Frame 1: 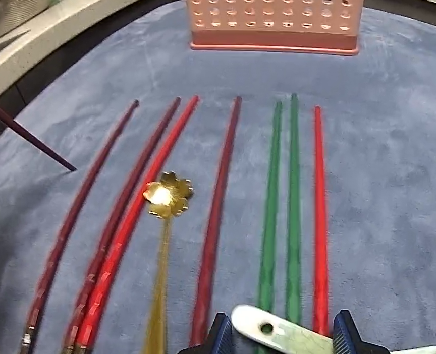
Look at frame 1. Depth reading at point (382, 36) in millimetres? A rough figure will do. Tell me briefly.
The camera sees point (382, 36) at a depth of 339 mm.
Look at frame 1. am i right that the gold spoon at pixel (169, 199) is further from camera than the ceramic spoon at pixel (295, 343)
yes
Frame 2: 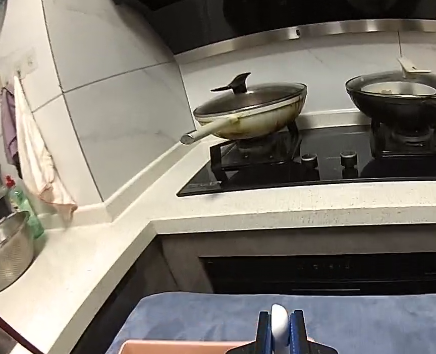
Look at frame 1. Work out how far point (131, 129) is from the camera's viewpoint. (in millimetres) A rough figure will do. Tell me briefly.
The camera depth at point (131, 129) is 252 mm.
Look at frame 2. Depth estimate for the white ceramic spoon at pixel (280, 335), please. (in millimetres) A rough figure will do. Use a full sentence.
The white ceramic spoon at pixel (280, 335) sits 101 mm from the camera.
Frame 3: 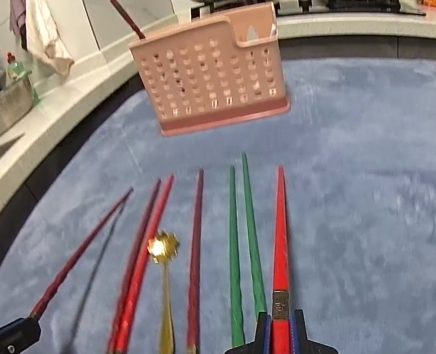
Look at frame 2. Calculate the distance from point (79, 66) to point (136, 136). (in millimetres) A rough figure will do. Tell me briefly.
Between point (79, 66) and point (136, 136), the distance is 294 mm.
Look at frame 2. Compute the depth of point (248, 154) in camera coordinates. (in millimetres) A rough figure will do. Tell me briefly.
The camera depth at point (248, 154) is 891 mm.
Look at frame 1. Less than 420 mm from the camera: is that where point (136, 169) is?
yes
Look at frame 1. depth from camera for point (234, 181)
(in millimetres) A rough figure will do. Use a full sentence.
Relative to the camera, point (234, 181) sits at a depth of 193 mm.
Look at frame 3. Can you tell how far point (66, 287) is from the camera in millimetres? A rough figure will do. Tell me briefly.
Looking through the camera, point (66, 287) is about 281 mm away.
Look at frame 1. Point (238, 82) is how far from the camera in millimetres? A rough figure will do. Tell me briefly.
By my estimate, point (238, 82) is 276 mm from the camera.
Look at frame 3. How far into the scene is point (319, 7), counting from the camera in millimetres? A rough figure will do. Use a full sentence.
Relative to the camera, point (319, 7) sits at a depth of 849 mm.
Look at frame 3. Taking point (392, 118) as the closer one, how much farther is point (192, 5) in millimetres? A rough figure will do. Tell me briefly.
Relative to point (392, 118), point (192, 5) is further back by 940 mm.
